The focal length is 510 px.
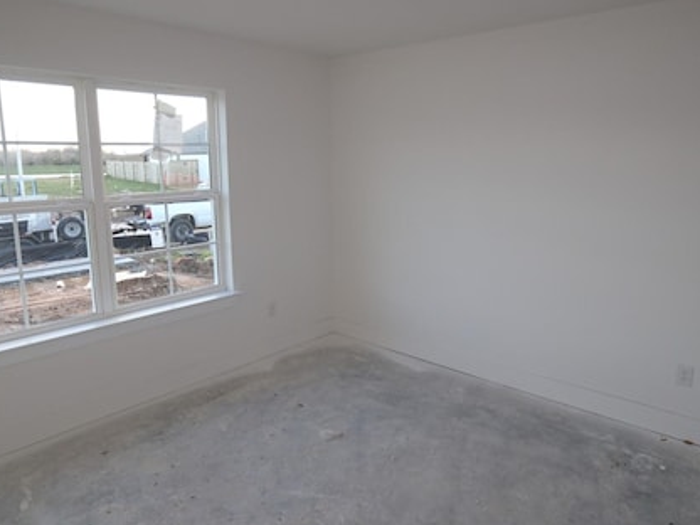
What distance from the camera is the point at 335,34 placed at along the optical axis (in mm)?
3220

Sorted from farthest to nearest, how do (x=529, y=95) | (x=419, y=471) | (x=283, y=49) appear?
(x=283, y=49) → (x=529, y=95) → (x=419, y=471)

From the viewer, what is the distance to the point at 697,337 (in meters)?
2.69

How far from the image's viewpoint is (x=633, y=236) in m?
2.82

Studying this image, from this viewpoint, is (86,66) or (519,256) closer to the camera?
(86,66)

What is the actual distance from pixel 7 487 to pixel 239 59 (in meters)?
2.76

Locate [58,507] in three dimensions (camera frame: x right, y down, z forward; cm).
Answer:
(-130, 108, 233)

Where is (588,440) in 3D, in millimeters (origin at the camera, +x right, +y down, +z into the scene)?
(1304, 965, 2807)

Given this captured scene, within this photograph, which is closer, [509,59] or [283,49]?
[509,59]

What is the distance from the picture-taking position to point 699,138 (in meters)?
2.53

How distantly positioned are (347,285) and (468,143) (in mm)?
1617

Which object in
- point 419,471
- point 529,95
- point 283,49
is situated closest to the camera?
point 419,471

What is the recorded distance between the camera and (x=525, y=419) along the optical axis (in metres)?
3.03

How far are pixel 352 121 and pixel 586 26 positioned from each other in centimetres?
182

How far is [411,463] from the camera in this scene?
8.61ft

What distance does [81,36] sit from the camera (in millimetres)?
2686

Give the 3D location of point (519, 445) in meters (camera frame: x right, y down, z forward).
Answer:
(0.91, 0.98, 2.77)

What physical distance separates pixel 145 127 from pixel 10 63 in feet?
2.67

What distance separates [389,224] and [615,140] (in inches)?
66.9

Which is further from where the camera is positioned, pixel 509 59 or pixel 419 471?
pixel 509 59

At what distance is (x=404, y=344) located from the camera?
13.2 feet

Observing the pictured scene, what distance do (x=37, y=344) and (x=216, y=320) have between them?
1.12 meters

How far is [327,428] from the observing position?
297 centimetres
